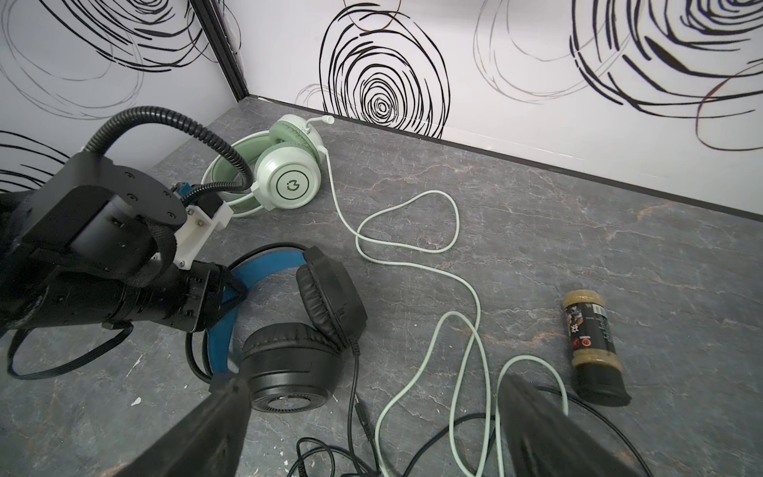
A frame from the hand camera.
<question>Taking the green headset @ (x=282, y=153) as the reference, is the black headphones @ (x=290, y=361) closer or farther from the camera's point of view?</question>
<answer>closer</answer>
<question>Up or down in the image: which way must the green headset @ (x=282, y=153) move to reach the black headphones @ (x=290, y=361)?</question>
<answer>down</answer>
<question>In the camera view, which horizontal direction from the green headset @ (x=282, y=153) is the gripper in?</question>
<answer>right</answer>
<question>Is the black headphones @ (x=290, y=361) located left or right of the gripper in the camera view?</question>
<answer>left</answer>
